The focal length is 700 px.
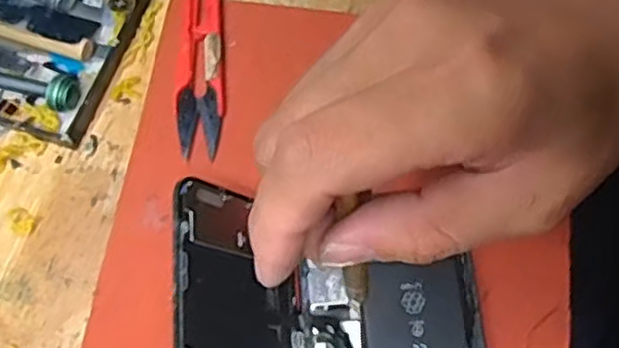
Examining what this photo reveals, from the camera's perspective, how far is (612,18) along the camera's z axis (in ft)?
0.629

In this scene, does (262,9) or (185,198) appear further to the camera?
(262,9)

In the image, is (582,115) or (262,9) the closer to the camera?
(582,115)

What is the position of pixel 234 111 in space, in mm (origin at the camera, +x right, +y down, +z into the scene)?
(-36, -30, 336)

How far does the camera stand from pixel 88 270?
31.7 centimetres

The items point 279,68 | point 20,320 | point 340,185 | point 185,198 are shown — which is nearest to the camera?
point 340,185

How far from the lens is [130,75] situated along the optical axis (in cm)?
34.8

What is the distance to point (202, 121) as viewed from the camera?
0.332 meters

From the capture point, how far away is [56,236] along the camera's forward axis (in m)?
0.323

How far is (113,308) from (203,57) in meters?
0.125

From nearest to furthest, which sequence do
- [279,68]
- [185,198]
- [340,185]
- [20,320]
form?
[340,185]
[185,198]
[20,320]
[279,68]

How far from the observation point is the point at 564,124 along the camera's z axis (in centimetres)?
18.1

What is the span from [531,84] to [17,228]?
0.809 ft

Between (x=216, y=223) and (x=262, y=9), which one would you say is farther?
(x=262, y=9)

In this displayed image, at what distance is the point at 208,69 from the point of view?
13.26 inches

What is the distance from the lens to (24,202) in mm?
327

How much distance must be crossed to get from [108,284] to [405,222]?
6.64 inches

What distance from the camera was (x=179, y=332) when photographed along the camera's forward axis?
9.54 inches

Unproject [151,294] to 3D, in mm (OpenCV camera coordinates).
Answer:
(-70, 53, 311)

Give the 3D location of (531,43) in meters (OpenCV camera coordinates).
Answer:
(0.056, -0.033, 0.176)

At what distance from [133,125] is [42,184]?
5.1 centimetres

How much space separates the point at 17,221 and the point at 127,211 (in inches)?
2.02

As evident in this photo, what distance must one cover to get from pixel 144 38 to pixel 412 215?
20.9cm
